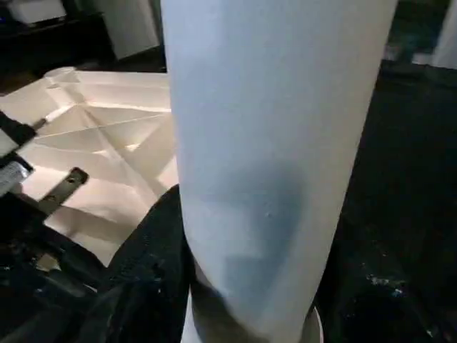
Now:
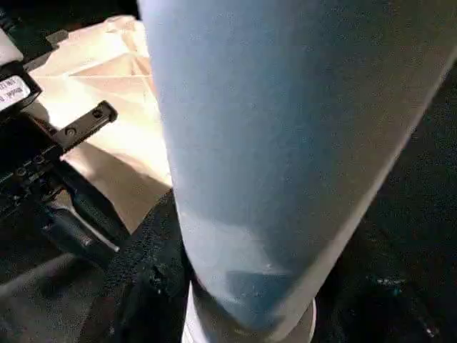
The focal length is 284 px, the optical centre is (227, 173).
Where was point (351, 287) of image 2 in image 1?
on the gripper
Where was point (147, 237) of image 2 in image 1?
on the gripper
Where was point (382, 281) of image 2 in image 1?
on the gripper
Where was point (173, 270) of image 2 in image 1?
on the gripper
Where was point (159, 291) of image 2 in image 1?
on the gripper
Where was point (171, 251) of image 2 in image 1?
on the gripper
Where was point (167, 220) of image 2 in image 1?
on the gripper
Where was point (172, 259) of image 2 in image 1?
on the gripper
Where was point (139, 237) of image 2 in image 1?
on the gripper
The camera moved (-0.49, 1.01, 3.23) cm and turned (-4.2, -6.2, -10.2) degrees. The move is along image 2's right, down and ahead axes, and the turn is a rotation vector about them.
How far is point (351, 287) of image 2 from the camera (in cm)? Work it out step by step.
In image 1: it moves with the camera, so can't triangulate
Depth by eye ≈ 6.6 cm
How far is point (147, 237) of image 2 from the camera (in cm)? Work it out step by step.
In image 1: it moves with the camera, so can't triangulate
Depth by eye ≈ 7.2 cm
